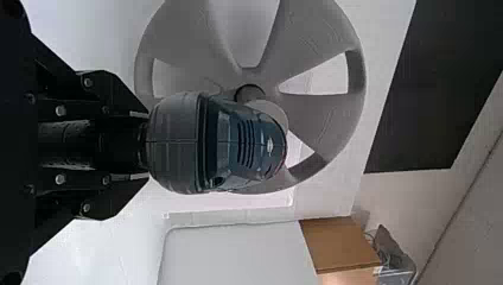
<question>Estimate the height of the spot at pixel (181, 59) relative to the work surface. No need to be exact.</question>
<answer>Measured up from the work surface, the spot at pixel (181, 59) is at 7 centimeters.</answer>
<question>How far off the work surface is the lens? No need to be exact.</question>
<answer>The camera is 38 centimeters above the work surface.</answer>
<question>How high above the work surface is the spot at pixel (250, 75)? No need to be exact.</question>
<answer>Relative to the work surface, the height of the spot at pixel (250, 75) is 6 centimeters.</answer>
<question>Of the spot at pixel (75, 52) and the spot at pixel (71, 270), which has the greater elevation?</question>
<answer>The one that's higher is the spot at pixel (71, 270).</answer>
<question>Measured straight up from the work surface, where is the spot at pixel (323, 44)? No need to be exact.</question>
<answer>Measured up from the work surface, the spot at pixel (323, 44) is at 9 centimeters.</answer>
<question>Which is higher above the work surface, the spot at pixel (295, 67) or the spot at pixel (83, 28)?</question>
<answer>The one that's higher is the spot at pixel (295, 67).</answer>
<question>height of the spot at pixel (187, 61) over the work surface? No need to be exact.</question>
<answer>Measured up from the work surface, the spot at pixel (187, 61) is at 7 centimeters.</answer>
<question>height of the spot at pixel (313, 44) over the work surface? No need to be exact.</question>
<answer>The spot at pixel (313, 44) is 9 centimeters above the work surface.</answer>
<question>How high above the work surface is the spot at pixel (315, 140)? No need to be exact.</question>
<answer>Relative to the work surface, the height of the spot at pixel (315, 140) is 8 centimeters.</answer>
